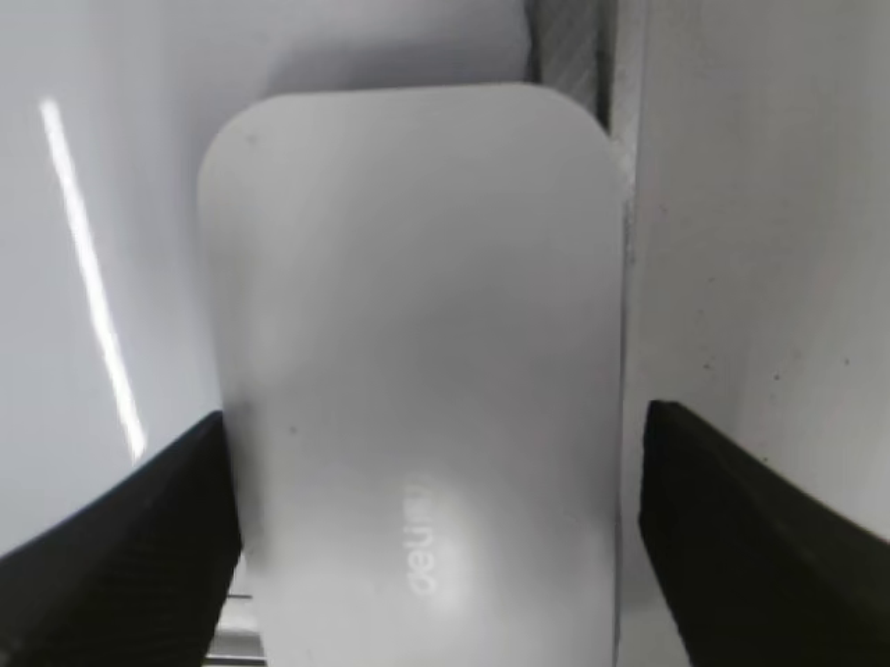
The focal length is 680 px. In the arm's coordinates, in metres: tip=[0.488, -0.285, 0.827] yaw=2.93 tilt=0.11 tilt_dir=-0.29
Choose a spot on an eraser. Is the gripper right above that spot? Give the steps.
Eraser: pixel (419, 377)
Where the gripper would land: (441, 451)
Gap right in the image ≈ -0.003 m
Gap up in the image ≈ 0.020 m
Image right, in the arm's axes = (cos(yaw), sin(yaw)) = (cos(2.93), sin(2.93)) = (-0.978, 0.210)
Image up, in the arm's axes = (-sin(yaw), cos(yaw)) = (-0.210, -0.978)
Move = gap right * image right + gap up * image up = -0.003 * (-0.978, 0.210) + 0.020 * (-0.210, -0.978) = (-0.001, -0.020) m
Goal = tip + move = (0.488, -0.285) + (-0.001, -0.020) = (0.487, -0.305) m
Distance to move = sqrt((-0.001)^2 + (-0.020)^2) = 0.02002 m
Lined up (within 0.02 m)? 0.02002 >= 0.02, so no
